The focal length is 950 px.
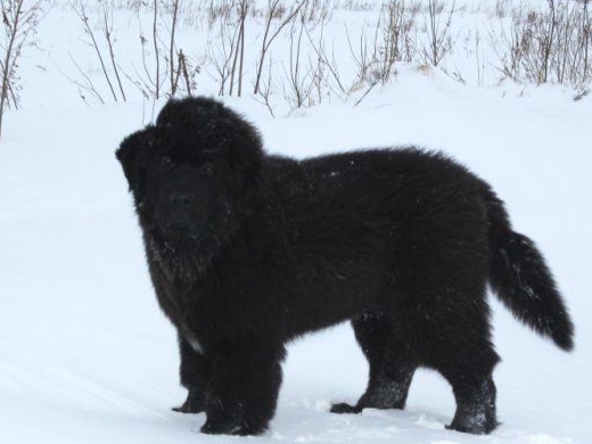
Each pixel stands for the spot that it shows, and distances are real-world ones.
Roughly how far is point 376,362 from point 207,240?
1.28 m

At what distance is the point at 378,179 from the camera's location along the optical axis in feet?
15.1

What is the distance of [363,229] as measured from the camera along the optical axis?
14.6 feet

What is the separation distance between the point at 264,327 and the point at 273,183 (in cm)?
67

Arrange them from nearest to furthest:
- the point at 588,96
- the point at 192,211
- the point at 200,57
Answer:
the point at 192,211, the point at 588,96, the point at 200,57

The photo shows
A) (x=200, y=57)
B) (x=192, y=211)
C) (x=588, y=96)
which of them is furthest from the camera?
(x=200, y=57)

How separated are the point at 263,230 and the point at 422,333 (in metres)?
0.93

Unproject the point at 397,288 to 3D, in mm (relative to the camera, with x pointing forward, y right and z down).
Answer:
(4579, 492, 322)

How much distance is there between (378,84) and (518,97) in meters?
1.70

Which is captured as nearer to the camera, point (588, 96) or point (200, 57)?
point (588, 96)

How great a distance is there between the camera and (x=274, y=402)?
430cm

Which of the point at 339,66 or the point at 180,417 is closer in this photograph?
the point at 180,417

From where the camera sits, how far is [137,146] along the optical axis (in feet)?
14.1

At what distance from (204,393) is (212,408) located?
0.29 metres

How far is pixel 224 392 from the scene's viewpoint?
4.22 m

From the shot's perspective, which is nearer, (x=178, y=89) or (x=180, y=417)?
(x=180, y=417)

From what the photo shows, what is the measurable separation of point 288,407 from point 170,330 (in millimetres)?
1308

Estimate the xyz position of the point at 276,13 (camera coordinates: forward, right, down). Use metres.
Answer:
(14.26, -0.29, -3.10)

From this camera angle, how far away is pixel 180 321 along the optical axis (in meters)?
4.35

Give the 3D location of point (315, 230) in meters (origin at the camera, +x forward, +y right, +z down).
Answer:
(4.39, 0.09, 0.04)

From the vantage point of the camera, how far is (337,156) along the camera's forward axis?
15.5ft

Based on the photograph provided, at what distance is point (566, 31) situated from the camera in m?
12.6

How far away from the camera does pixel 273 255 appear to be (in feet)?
14.2
